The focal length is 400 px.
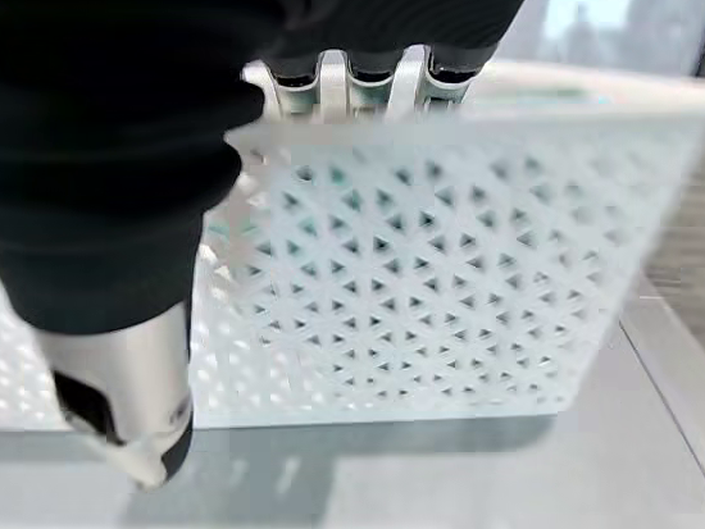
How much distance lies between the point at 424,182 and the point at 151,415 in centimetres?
8.9

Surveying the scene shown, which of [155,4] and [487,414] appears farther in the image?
[487,414]

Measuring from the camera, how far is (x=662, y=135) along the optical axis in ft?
0.384

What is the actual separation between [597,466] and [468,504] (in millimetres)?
59

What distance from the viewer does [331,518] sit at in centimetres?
15.3

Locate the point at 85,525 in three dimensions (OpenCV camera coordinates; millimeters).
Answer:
(-105, 103, 154)

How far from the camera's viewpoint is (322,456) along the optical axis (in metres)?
0.172

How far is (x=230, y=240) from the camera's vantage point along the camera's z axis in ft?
0.410

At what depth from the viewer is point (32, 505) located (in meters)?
0.161

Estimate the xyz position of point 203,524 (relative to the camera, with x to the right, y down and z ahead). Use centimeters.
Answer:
(-5.8, 10.0, 15.3)

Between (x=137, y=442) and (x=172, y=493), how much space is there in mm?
114

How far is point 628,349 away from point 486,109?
182mm

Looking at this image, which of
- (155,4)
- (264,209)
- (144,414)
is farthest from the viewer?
(264,209)

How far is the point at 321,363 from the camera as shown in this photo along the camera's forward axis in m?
0.159

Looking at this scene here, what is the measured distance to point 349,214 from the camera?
4.82 inches

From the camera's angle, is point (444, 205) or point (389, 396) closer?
point (444, 205)

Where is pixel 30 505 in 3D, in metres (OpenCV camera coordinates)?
(-0.134, 0.100, 0.161)

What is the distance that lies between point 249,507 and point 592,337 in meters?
0.149

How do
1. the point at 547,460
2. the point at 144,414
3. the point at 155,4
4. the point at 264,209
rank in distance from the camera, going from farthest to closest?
the point at 547,460
the point at 264,209
the point at 144,414
the point at 155,4

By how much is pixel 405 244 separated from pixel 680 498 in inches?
5.88

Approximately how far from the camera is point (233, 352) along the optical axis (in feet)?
0.503

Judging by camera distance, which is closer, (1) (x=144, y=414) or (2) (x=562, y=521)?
(1) (x=144, y=414)

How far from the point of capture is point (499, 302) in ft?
0.485
